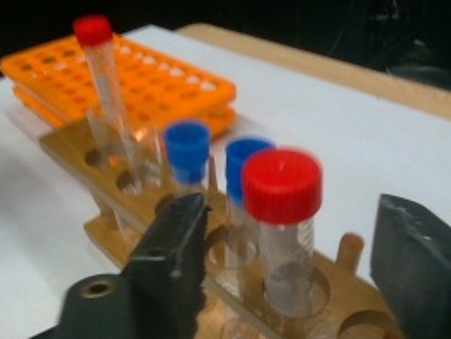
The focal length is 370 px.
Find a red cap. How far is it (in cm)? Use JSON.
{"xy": [281, 171], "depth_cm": 9.3}
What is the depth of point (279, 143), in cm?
33.4
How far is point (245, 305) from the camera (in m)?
0.12
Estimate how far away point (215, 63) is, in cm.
46.6
